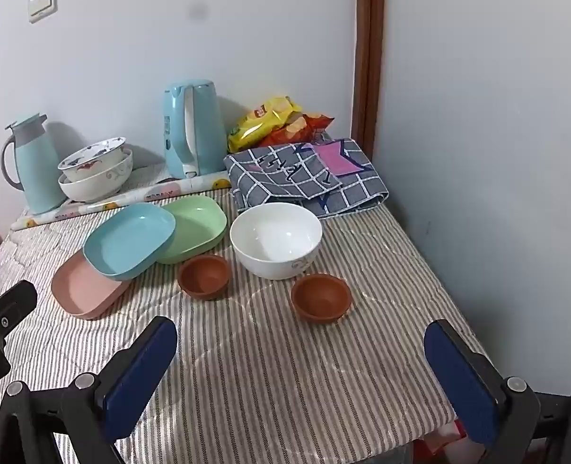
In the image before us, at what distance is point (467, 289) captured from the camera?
46.2 cm

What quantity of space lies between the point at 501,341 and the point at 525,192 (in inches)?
9.91

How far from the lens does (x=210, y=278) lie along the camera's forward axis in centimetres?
37.9

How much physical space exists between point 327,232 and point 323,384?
0.819 feet

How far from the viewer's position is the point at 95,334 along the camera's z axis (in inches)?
12.31

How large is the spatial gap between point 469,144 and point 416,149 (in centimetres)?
16.5

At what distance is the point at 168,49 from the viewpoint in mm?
538

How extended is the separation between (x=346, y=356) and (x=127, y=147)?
27.16 inches

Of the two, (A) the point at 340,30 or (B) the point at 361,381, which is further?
(A) the point at 340,30

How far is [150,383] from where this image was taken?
0.271 feet

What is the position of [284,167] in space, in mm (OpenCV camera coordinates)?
(-3, -120, 532)

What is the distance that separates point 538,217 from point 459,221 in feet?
0.603

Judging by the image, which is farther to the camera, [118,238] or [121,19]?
[121,19]

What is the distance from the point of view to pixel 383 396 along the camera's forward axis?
260mm

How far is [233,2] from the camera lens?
1.657ft

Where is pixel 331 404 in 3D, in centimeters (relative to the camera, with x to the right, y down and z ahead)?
(4.6, 17.6, 25.9)

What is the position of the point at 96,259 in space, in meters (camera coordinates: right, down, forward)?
(-0.279, 0.040, 0.363)

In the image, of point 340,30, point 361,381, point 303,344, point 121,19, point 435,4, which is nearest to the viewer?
point 361,381

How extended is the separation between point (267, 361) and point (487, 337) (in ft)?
1.302

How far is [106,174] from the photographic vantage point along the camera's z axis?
50.4cm

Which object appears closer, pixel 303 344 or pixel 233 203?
pixel 303 344

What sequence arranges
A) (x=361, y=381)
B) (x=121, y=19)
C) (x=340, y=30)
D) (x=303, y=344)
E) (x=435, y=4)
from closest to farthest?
1. (x=361, y=381)
2. (x=303, y=344)
3. (x=435, y=4)
4. (x=121, y=19)
5. (x=340, y=30)

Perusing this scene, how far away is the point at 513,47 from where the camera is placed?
9.63 inches
